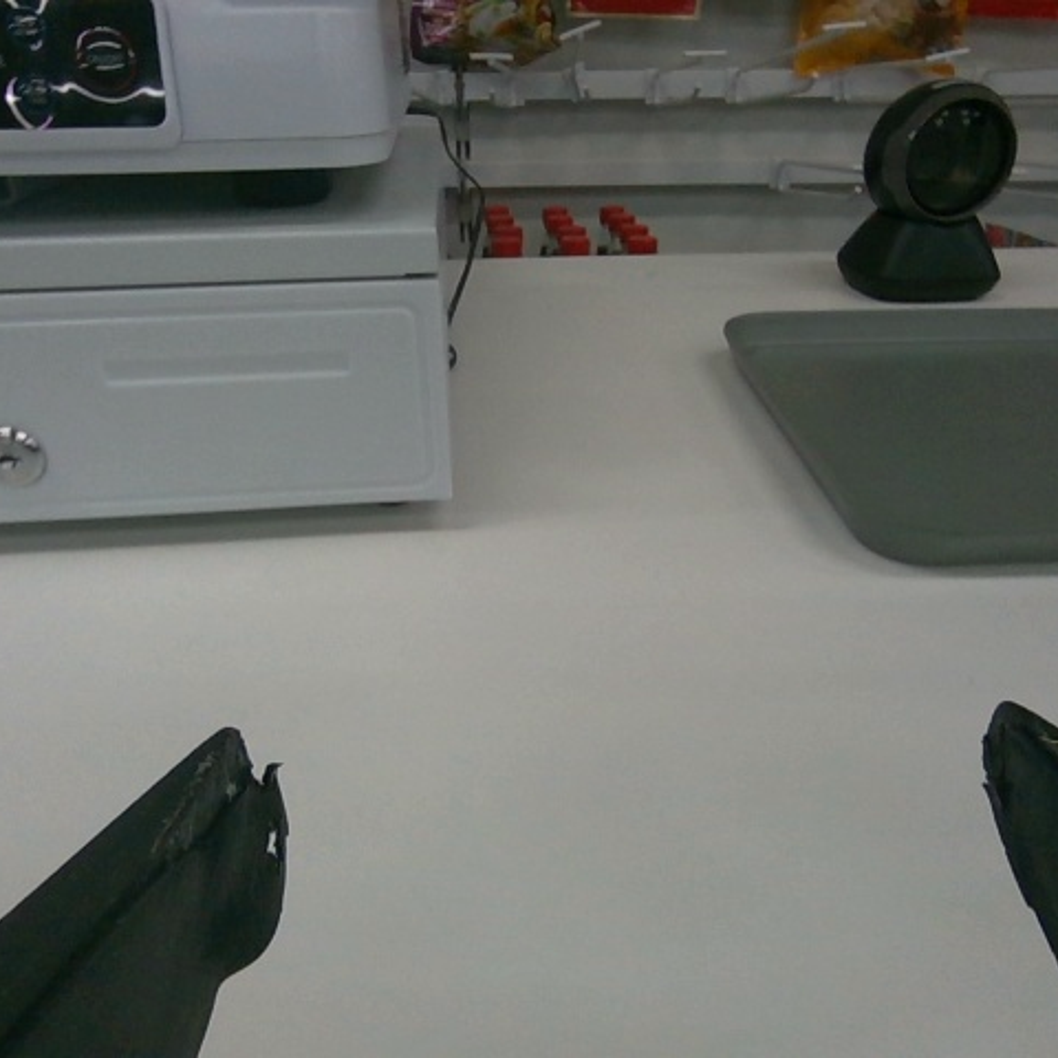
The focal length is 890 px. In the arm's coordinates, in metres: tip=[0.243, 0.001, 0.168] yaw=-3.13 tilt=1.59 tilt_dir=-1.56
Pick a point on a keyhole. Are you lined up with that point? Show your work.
Keyhole: pixel (9, 459)
Where the gripper would land if lowered vertically: below the image
Error right in the image ≈ -0.183 m
Error up in the image ≈ 0.196 m
Image right, in the arm's axes = (cos(yaw), sin(yaw)) = (cos(-3.13), sin(-3.13)) = (-1.000, -0.012)
Image up, in the arm's axes = (-sin(yaw), cos(yaw)) = (0.012, -1.000)
Move = error right × image right + error up × image up = -0.183 × (-1.000, -0.012) + 0.196 × (0.012, -1.000) = (0.185, -0.194) m
Target = tip + move = (0.243, 0.001) + (0.185, -0.194) = (0.428, -0.193) m
Length of the move = √(0.185² + (-0.194)²) = 0.268 m
Lined up (within 0.02 m)? 0.268 ≥ 0.02, so no
